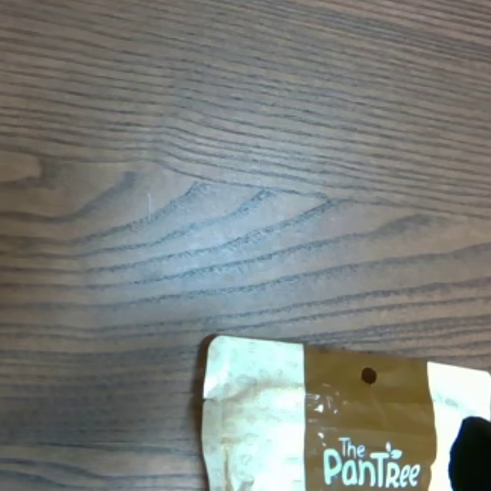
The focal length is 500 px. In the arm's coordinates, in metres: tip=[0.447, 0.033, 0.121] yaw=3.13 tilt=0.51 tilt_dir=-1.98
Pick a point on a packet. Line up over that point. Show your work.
Packet: at (330, 423)
Spot straight below the gripper: (150, 341)
Gap right in the image ≈ 0.075 m
Gap up in the image ≈ -0.034 m
Image right, in the arm's axes = (cos(yaw), sin(yaw)) = (cos(3.13), sin(3.13)) = (-1.000, 0.012)
Image up, in the arm's axes = (-sin(yaw), cos(yaw)) = (-0.012, -1.000)
Move = gap right · image right + gap up · image up = 0.075 · (-1.000, 0.012) + (-0.034) · (-0.012, -1.000) = (-0.075, 0.035) m
Target = tip + move = (0.447, 0.033) + (-0.075, 0.035) = (0.372, 0.068) m
Distance to move = √((-0.075)² + 0.035²) = 0.083 m
Already lined up (within 0.02 m)? 0.083 ≥ 0.02, so no
